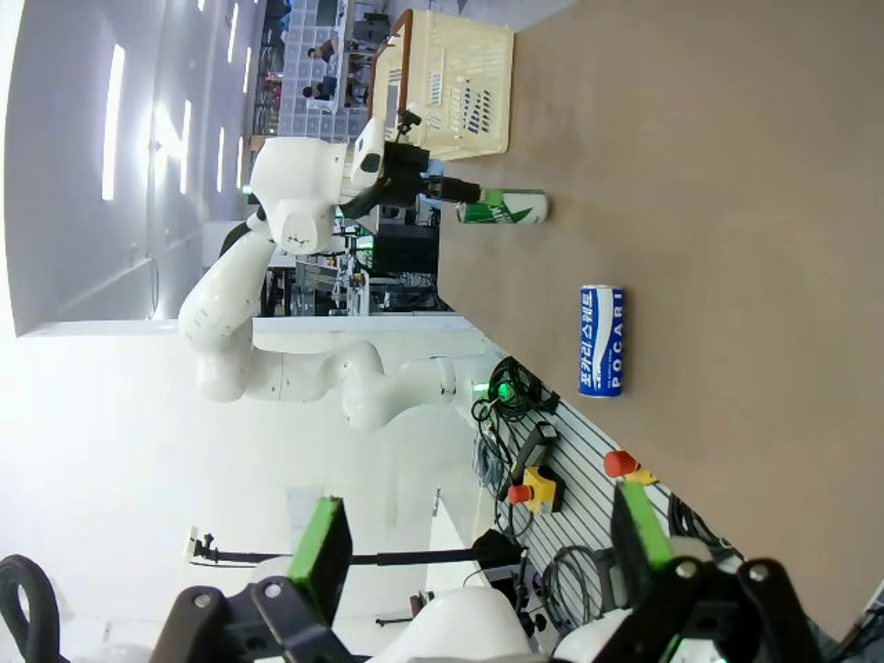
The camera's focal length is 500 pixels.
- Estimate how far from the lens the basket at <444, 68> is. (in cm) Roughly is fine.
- It's 79 centimetres away.
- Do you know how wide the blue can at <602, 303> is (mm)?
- About 52 millimetres across.
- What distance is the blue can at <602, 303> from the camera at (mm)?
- Depth: 562 millimetres.
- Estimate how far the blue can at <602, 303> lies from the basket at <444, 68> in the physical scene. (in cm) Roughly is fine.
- That's roughly 52 centimetres.
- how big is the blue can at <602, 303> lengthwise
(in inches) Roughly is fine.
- It comes to about 5 inches.
